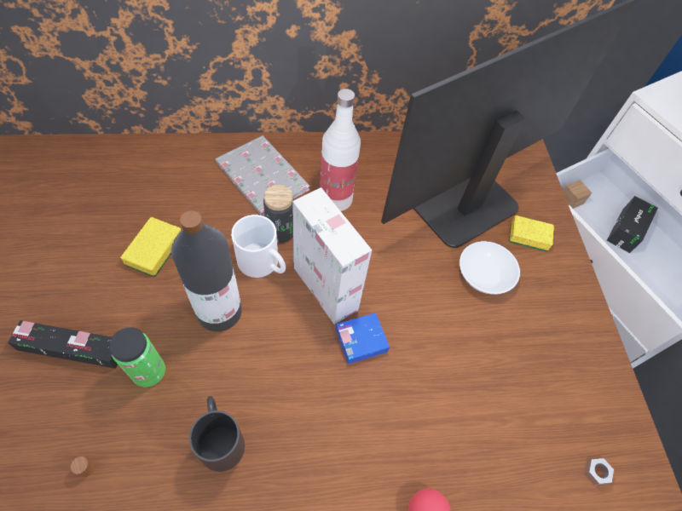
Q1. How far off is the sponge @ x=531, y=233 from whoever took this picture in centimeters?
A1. ~111.7 centimeters

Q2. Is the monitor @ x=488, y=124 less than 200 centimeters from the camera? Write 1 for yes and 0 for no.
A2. 1

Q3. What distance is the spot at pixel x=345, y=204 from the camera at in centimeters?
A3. ~114.0 centimeters

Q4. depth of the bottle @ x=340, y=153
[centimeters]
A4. ~99.2 centimeters

